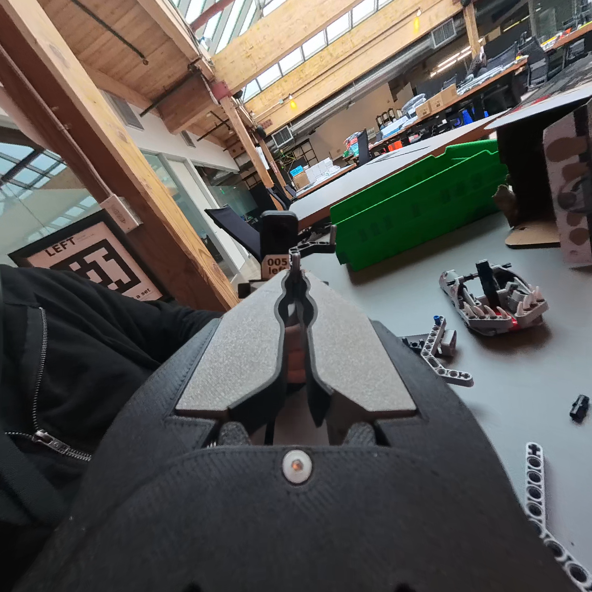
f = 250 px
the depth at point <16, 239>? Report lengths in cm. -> 232.2 cm
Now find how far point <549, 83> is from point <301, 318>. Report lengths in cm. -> 46.0 cm
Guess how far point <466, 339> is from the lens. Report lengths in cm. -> 23.4 cm
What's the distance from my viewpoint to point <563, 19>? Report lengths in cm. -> 400.6 cm
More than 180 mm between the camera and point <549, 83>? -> Yes
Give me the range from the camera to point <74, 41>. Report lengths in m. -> 2.830 m
